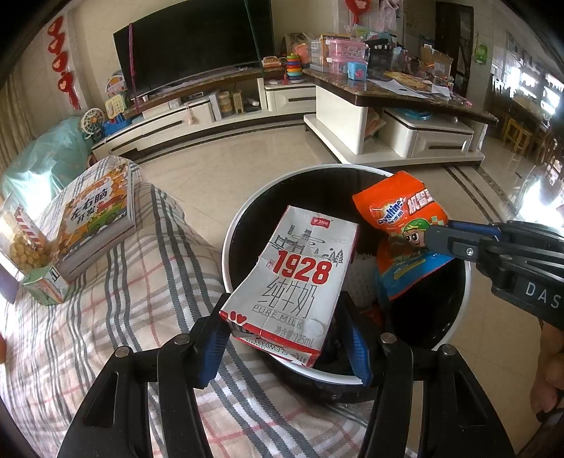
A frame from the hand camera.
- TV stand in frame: yep
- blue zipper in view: nope
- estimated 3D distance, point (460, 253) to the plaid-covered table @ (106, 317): 27.8 centimetres
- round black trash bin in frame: yep
